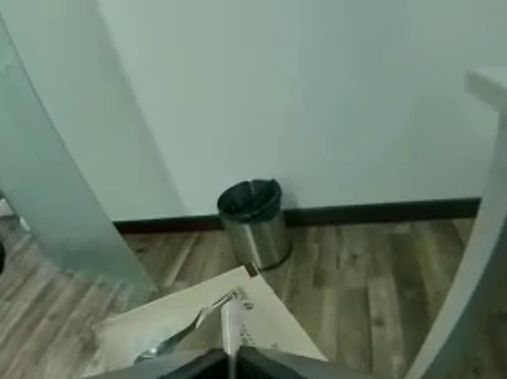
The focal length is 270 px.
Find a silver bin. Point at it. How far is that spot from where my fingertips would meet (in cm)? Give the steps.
Where the fingertips would meet: pixel (219, 339), depth: about 10.7 cm
Silver bin: pixel (254, 221), depth: about 94.0 cm
Ahead = object depth - fingertip depth = 94.0 - 10.7 = 83.3 cm
Right of the fingertips: about 7.0 cm
Down from the fingertips: about -2.1 cm
Distance = sqrt(ahead^2 + right^2 + down^2) = sqrt(83.3^2 + 7.0^2 + (-2.1)^2) = 83.6 cm
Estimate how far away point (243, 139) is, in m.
1.036
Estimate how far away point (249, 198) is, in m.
1.098
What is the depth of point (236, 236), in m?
1.012
